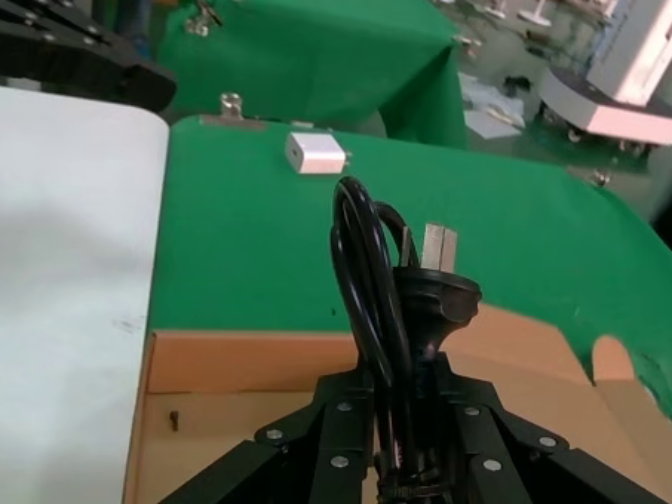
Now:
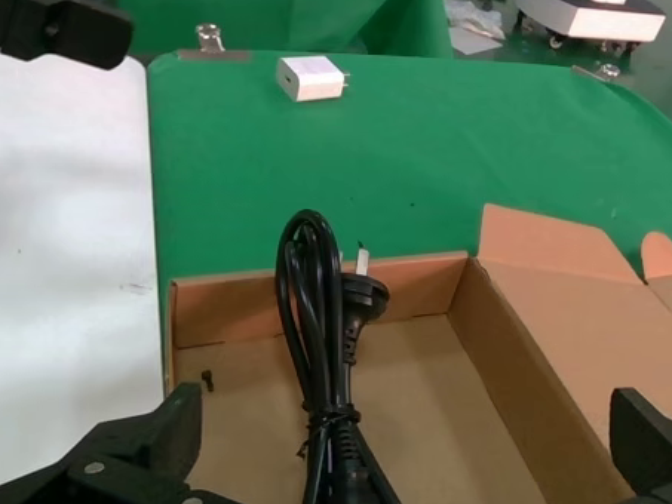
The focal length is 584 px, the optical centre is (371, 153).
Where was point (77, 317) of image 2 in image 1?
[72, 346]
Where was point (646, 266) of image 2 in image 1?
[595, 367]
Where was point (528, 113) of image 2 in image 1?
[514, 208]
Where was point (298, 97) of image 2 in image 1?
[302, 169]
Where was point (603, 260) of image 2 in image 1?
[553, 355]
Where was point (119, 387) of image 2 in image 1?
[97, 412]
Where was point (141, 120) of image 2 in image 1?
[157, 176]
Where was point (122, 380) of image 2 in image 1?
[101, 406]
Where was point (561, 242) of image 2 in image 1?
[514, 333]
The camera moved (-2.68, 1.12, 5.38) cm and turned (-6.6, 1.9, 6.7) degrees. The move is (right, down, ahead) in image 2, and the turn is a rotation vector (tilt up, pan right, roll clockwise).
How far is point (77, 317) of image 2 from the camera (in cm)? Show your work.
Match in image 1: (72, 346)
Lens distortion: small
With the camera's turn undone = (72, 346) rotated by (6.6, -1.9, -6.7) degrees = (78, 310)
Disparity in y = 310 - 317 = -7 px, too small to triangulate
Depth by eye: about 32.4 cm
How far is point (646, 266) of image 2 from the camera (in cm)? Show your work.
Match in image 1: (595, 367)
Lens distortion: small
With the camera's turn undone = (595, 367) rotated by (6.6, -1.9, -6.7) degrees = (585, 267)
Disparity in x = 585 - 646 = -61 px
Pixels from centre = 585 - 371 = 214 px
Depth = (focal length * move right - pixels from centre * move ahead) / disparity = (584 * (-2.68) - 214 * 5.38) / (-61) = (-1565.12 - 1151.32) / (-61) = -2716.44 / (-61) = 44.5 cm
